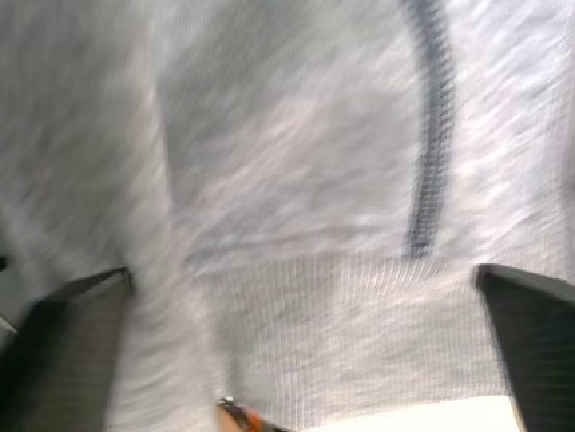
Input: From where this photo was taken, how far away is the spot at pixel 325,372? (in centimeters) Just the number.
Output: 13.7
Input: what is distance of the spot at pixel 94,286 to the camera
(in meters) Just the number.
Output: 0.084
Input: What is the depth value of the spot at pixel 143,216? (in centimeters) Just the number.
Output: 9.7
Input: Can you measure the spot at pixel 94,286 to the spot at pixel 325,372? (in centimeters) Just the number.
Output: 7.3
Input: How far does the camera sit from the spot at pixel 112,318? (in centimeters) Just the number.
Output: 9.0
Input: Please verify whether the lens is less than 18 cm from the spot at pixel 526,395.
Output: Yes
